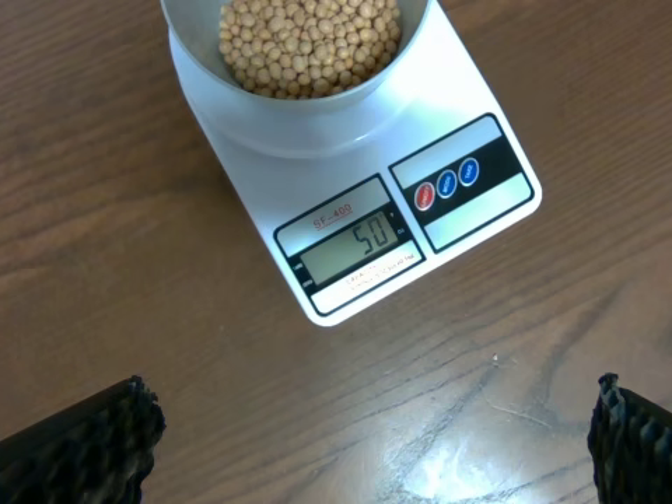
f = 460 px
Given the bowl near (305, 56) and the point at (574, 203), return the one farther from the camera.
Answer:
The point at (574, 203).
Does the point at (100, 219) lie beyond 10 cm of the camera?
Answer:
Yes.
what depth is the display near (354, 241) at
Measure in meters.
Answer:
0.250 m.
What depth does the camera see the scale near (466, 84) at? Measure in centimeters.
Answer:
24.9 cm.
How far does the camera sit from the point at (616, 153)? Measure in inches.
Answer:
10.3 in.
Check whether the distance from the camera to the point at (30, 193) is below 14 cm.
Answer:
No.
